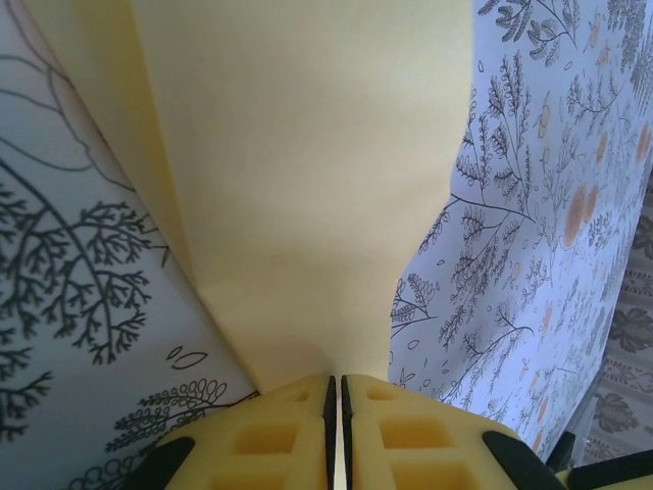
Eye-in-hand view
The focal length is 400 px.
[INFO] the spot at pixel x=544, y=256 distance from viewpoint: 0.217 m
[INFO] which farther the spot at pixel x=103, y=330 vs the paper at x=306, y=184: the paper at x=306, y=184
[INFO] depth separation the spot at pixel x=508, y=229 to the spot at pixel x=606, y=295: 0.273 m
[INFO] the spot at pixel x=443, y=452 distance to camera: 0.059 m
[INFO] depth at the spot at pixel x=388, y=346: 0.113 m
